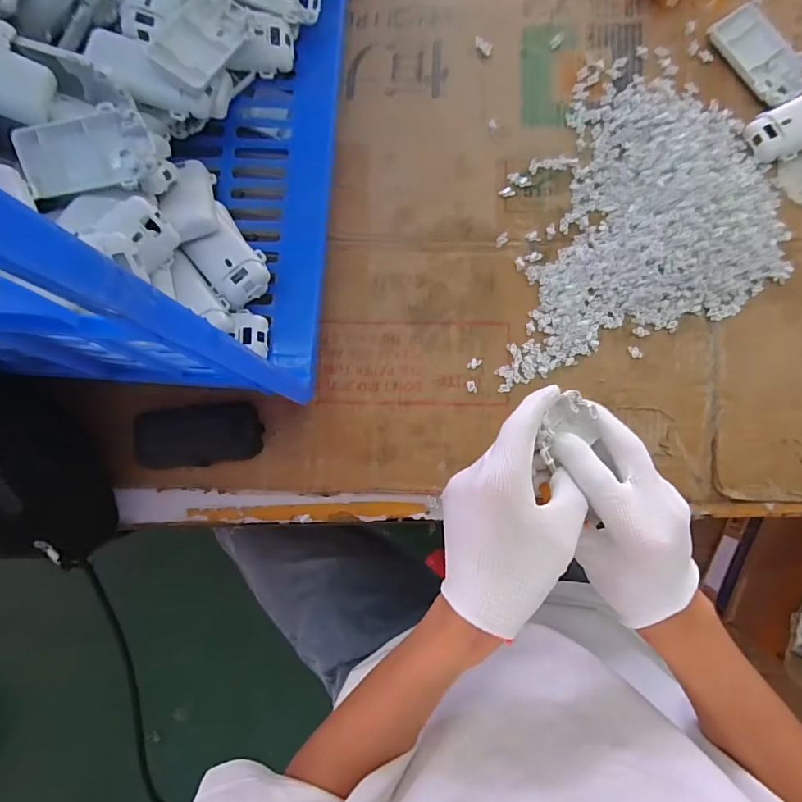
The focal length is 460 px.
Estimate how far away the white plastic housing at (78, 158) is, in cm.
34.4
